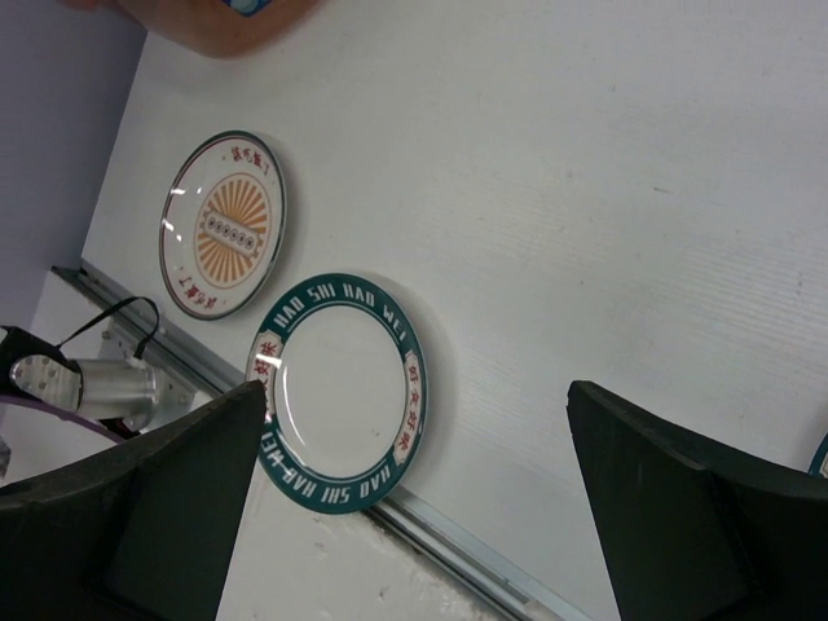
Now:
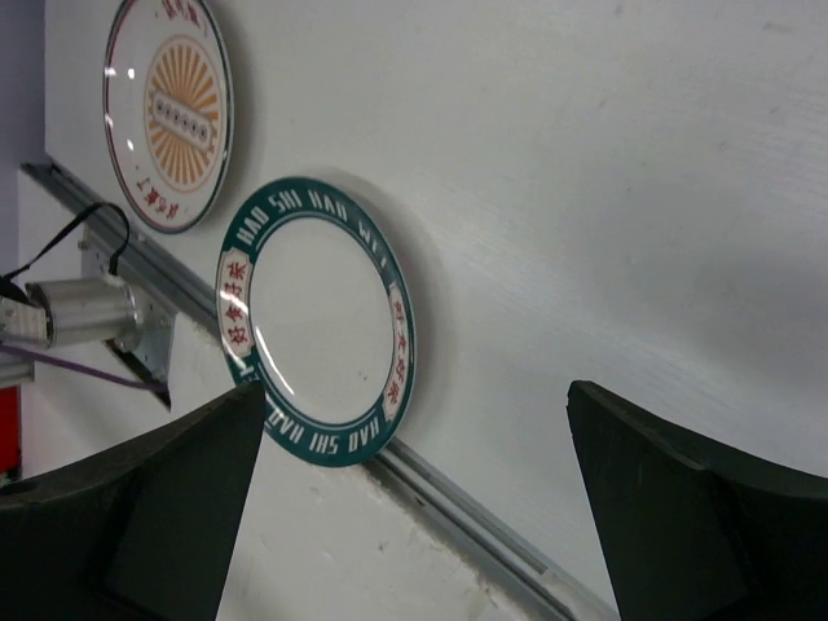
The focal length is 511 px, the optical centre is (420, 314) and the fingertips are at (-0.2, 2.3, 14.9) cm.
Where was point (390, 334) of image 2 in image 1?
[403, 394]
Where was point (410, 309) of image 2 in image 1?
[424, 370]
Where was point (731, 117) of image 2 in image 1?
[641, 238]
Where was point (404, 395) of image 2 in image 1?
[414, 441]
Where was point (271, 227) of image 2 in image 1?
[304, 313]
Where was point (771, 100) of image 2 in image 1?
[663, 228]
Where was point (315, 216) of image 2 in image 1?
[345, 304]
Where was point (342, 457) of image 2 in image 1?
[353, 503]
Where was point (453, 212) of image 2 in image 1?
[459, 301]
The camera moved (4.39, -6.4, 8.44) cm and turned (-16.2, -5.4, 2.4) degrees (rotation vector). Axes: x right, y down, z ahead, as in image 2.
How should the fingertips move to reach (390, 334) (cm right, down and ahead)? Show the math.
Same point in image 1: (403, 394)
Lens distortion: small
Without the rotation = (403, 394) rotated by (16.2, 5.4, -2.4) degrees = (452, 248)
Parallax in y = 248 − 334 = -86 px
Pixels from centre = 248 − 314 = -66 px
Depth = (focal length × move down − pixels from centre × move ahead) / parallax = (511 × (-6.4) − (-66) × 8.44) / (-86) = (-3270.4 − (-557.04)) / (-86) = -2713.36 / (-86) = 31.6 cm
Right of the camera = (x − centre x) × depth / focal length = (390 − 420) × 31.6 / 511 = -1.9 cm
Down from the camera = (y − centre y) × depth / focal length = (334 − 314) × 31.6 / 511 = 1.2 cm
Offset = (right, down, depth) − fingertips = (-1.9, 1.2, 31.6) − (-0.2, 2.3, 14.9) = (-1.7, -1.1, 16.7) cm
Would the fingertips close on that exact spot? no
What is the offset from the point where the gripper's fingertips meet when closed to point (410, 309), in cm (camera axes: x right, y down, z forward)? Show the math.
Same point in image 1: (424, 370)
Lens distortion: small
Without the rotation = (424, 370) rotated by (16.2, 5.4, -2.4) degrees = (472, 223)
Parallax in y = 223 − 309 = -86 px
Pixels from centre = 223 − 314 = -91 px
Depth = (focal length × move down − pixels from centre × move ahead) / parallax = (511 × (-6.4) − (-91) × 8.44) / (-86) = (-3270.4 − (-768.04)) / (-86) = -2502.36 / (-86) = 29.1 cm
Right of the camera = (x − centre x) × depth / focal length = (410 − 420) × 29.1 / 511 = -0.6 cm
Down from the camera = (y − centre y) × depth / focal length = (309 − 314) × 29.1 / 511 = -0.3 cm
Offset = (right, down, depth) − fingertips = (-0.6, -0.3, 29.1) − (-0.2, 2.3, 14.9) = (-0.4, -2.6, 14.2) cm
Would the fingertips close on that exact spot? no
